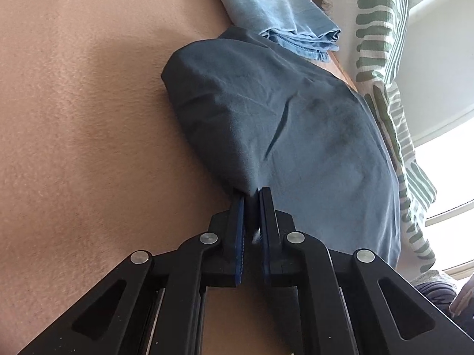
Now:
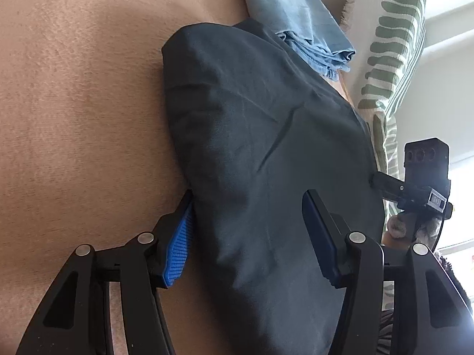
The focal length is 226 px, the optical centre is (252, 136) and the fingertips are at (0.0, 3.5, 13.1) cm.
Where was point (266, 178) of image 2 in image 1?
[272, 165]
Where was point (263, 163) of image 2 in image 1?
[268, 152]
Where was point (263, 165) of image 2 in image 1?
[268, 155]
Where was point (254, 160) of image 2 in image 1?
[261, 150]
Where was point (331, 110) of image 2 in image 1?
[326, 92]
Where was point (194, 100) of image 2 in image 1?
[202, 110]
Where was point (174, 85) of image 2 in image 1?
[181, 102]
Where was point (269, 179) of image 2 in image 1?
[276, 166]
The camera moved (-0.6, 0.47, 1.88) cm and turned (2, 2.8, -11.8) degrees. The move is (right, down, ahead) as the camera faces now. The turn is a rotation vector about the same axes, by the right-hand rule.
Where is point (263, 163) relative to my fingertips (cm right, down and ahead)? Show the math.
Match in image 1: (268, 152)
Lens distortion: small
Corrected for the turn = (268, 152) rotated by (-2, -2.8, 11.8) degrees = (253, 162)
Parallax in x = 253 - 263 = -10 px
Pixels from centre = 253 - 252 = 1 px
Depth = (focal length * move right - pixels from centre * move ahead) / parallax = (226 * (-0.6) - 1 * 1.88) / (-10) = (-135.6 - 1.88) / (-10) = -137.48 / (-10) = 13.7 cm
Right of the camera = (x - centre x) * depth / focal length = (263 - 252) * 13.7 / 226 = 0.7 cm
Down from the camera = (y - centre y) * depth / focal length = (163 - 136) * 13.7 / 226 = 1.6 cm
Offset = (right, down, depth) - fingertips = (0.7, 1.6, 13.7) - (0.0, 3.5, 13.1) = (0.7, -1.9, 0.6) cm
Between the fingers? maybe
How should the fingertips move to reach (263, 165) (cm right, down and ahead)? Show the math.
Match in image 1: (268, 155)
Lens distortion: small
Corrected for the turn = (268, 155) rotated by (-2, -2.8, 11.8) degrees = (252, 165)
Parallax in x = 252 - 263 = -11 px
Pixels from centre = 252 - 252 = 0 px
Depth = (focal length * move right - pixels from centre * move ahead) / parallax = (226 * (-0.6) - 0 * 1.88) / (-11) = (-135.6 - 0) / (-11) = -135.6 / (-11) = 12.3 cm
Right of the camera = (x - centre x) * depth / focal length = (263 - 252) * 12.3 / 226 = 0.6 cm
Down from the camera = (y - centre y) * depth / focal length = (165 - 136) * 12.3 / 226 = 1.6 cm
Offset = (right, down, depth) - fingertips = (0.6, 1.6, 12.3) - (0.0, 3.5, 13.1) = (0.6, -1.9, -0.8) cm
Between the fingers? no
